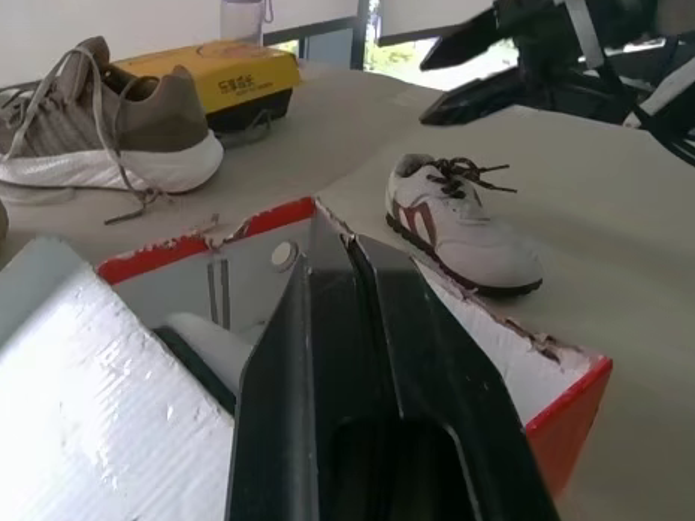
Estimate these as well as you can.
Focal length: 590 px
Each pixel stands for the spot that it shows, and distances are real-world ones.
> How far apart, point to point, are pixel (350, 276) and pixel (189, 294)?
Just about 22.8 centimetres.
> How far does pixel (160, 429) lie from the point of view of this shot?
Roughly 17.7 centimetres from the viewpoint.
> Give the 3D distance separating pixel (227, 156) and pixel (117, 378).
My estimate is 38.5 centimetres.
